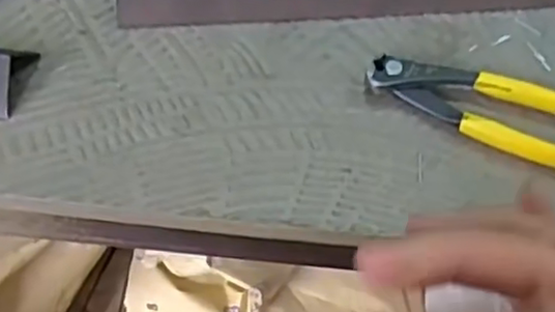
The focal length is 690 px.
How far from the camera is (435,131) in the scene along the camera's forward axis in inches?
15.13

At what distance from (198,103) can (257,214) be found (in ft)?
0.271

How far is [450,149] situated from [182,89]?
157 millimetres

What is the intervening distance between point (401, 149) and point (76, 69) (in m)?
0.196

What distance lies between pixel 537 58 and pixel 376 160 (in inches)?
5.28

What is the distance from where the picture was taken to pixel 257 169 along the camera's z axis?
1.212ft

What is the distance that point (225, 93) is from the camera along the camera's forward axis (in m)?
0.402

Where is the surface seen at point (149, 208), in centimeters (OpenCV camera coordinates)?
(-6.5, 2.7, 35.9)

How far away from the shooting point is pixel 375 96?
40.0 centimetres

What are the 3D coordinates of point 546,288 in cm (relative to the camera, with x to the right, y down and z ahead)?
(6.7, 3.3, 16.6)

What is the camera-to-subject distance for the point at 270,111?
394 mm

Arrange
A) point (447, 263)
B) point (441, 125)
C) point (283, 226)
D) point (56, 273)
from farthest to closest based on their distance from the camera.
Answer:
point (56, 273)
point (441, 125)
point (283, 226)
point (447, 263)

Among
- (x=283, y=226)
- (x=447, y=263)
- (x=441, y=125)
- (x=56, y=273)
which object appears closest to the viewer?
(x=447, y=263)

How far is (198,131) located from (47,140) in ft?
0.264

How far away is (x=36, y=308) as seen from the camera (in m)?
0.894

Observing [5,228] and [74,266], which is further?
[74,266]

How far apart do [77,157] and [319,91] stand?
13.9 cm

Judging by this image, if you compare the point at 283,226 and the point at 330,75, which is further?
the point at 330,75

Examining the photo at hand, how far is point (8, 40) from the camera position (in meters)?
0.432

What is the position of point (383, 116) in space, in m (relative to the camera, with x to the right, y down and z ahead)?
(0.061, -0.023, 0.391)

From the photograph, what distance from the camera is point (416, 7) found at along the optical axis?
1.450 ft

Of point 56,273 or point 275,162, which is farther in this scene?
point 56,273

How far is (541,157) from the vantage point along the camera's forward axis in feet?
1.198
